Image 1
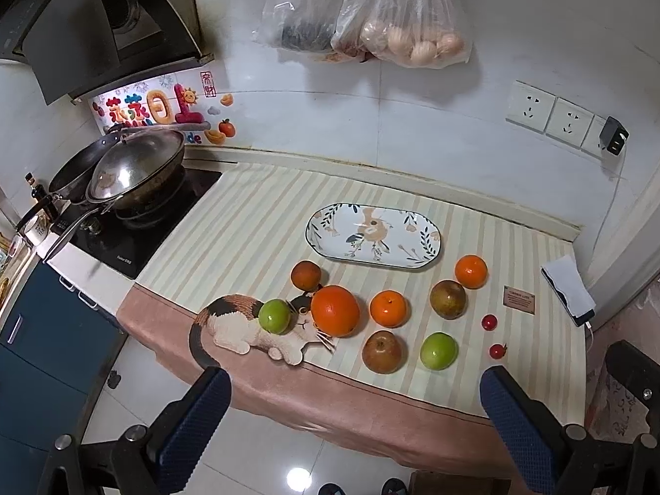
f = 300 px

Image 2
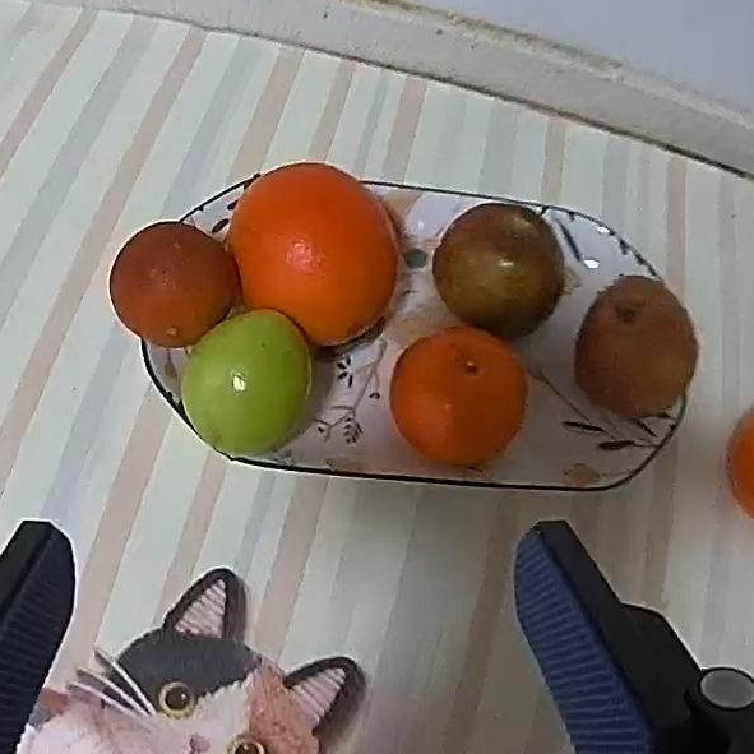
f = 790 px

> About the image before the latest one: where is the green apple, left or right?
right
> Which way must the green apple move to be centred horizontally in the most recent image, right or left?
right
